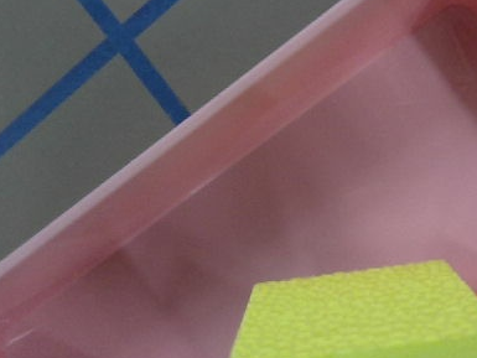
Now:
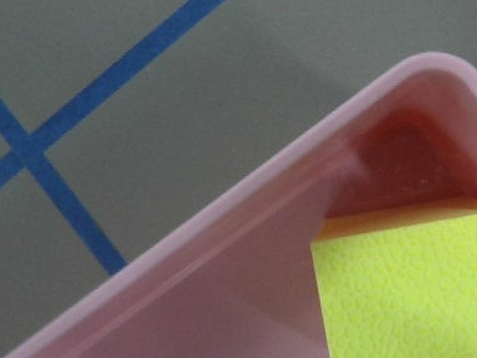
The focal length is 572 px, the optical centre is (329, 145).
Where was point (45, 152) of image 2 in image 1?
[135, 40]
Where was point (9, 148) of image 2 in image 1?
[104, 36]
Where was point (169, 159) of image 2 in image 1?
[244, 44]
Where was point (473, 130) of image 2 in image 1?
out of view
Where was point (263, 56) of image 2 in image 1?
out of view
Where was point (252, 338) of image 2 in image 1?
[318, 201]
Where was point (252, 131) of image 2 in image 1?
[318, 18]
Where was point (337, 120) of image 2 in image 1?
out of view
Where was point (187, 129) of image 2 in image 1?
[260, 17]
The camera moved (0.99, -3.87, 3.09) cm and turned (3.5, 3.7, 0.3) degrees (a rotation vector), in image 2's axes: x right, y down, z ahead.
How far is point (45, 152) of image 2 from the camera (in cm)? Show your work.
Same point in image 1: (135, 40)
Lens distortion: small
Without the rotation = (135, 40) rotated by (-3.5, -3.7, -0.3) degrees = (94, 75)
Disparity in y = 75 - 152 = -77 px
Pixels from centre = 75 - 145 = -70 px
Depth = (focal length × move down - pixels from centre × move ahead) / disparity = (572 × (-3.87) - (-70) × 3.09) / (-77) = (-2213.64 - (-216.3)) / (-77) = -1997.34 / (-77) = 25.9 cm
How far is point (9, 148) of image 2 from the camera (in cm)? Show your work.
Same point in image 1: (104, 36)
Lens distortion: small
Without the rotation = (104, 36) rotated by (-3.5, -3.7, -0.3) degrees = (62, 71)
Disparity in y = 71 - 148 = -77 px
Pixels from centre = 71 - 145 = -74 px
Depth = (focal length × move down - pixels from centre × move ahead) / disparity = (572 × (-3.87) - (-74) × 3.09) / (-77) = (-2213.64 - (-228.66)) / (-77) = -1984.98 / (-77) = 25.8 cm
